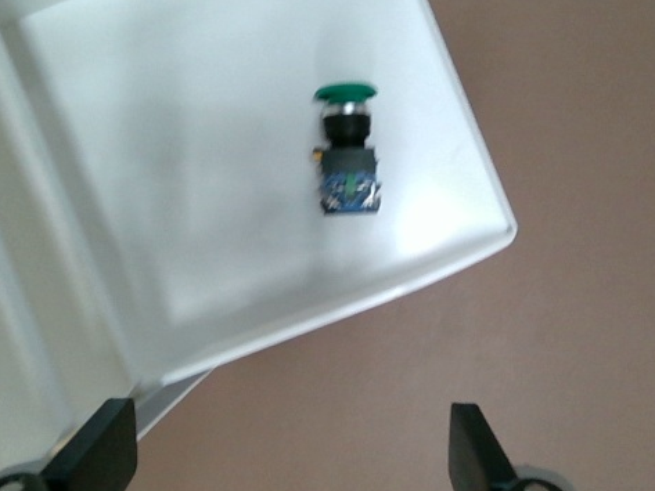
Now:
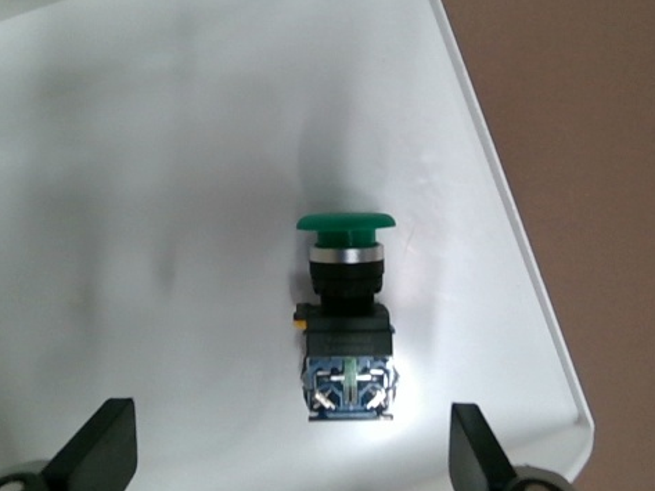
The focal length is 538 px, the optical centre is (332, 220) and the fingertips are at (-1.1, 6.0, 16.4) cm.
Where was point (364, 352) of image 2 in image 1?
[358, 169]
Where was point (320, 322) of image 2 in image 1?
[330, 153]
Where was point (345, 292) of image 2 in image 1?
[345, 133]
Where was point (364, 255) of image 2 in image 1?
[357, 109]
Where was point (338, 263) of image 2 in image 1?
[340, 115]
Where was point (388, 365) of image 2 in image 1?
[373, 178]
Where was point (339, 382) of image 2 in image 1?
[343, 190]
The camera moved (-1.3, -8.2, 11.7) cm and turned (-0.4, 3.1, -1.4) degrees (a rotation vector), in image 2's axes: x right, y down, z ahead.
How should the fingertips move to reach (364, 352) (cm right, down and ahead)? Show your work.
Same point in image 1: (358, 169)
Lens distortion: small
With the camera's turn undone = (358, 169) rotated by (0.4, -3.1, 1.4) degrees = (330, 166)
Parallax in y = 166 - 352 = -186 px
Pixels from centre = 166 - 220 = -54 px
Depth = (focal length * move down - pixels from centre * move ahead) / parallax = (538 * (-8.2) - (-54) * 11.7) / (-186) = (-4411.6 - (-631.8)) / (-186) = -3779.8 / (-186) = 20.3 cm
Right of the camera = (x - centre x) * depth / focal length = (364 - 332) * 20.3 / 538 = 1.2 cm
Down from the camera = (y - centre y) * depth / focal length = (352 - 220) * 20.3 / 538 = 5.0 cm
From the fingertips = (right, down, depth) - fingertips = (1.2, 5.0, 20.3) - (-1.1, 6.0, 16.4) = (2.3, -1.0, 3.9) cm
Is that point where the fingertips would close? no
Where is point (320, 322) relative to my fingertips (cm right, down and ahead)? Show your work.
Same point in image 1: (330, 153)
Lens distortion: small
With the camera's turn undone = (330, 153) rotated by (0.4, -3.1, 1.4) degrees = (303, 149)
Parallax in y = 149 - 322 = -173 px
Pixels from centre = 149 - 220 = -71 px
Depth = (focal length * move down - pixels from centre * move ahead) / parallax = (538 * (-8.2) - (-71) * 11.7) / (-173) = (-4411.6 - (-830.7)) / (-173) = -3580.9 / (-173) = 20.7 cm
Right of the camera = (x - centre x) * depth / focal length = (320 - 332) * 20.7 / 538 = -0.5 cm
Down from the camera = (y - centre y) * depth / focal length = (322 - 220) * 20.7 / 538 = 3.9 cm
From the fingertips = (right, down, depth) - fingertips = (-0.5, 3.9, 20.7) - (-1.1, 6.0, 16.4) = (0.6, -2.1, 4.3) cm
Is that point where the fingertips would close? no
